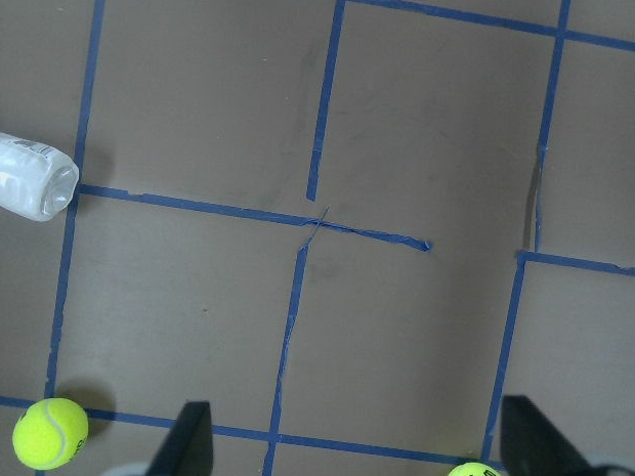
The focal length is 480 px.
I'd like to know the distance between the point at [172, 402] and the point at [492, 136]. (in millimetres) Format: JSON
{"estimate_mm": 449}
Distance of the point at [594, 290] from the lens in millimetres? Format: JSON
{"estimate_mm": 525}
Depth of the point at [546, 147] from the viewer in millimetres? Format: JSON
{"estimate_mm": 510}
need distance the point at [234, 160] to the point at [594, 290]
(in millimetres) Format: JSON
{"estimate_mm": 419}
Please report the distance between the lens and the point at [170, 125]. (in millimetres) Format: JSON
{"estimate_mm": 494}
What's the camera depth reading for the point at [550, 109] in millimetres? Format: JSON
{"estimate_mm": 506}
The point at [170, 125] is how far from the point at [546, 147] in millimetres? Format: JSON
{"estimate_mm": 399}
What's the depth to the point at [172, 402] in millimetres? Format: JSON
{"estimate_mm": 519}
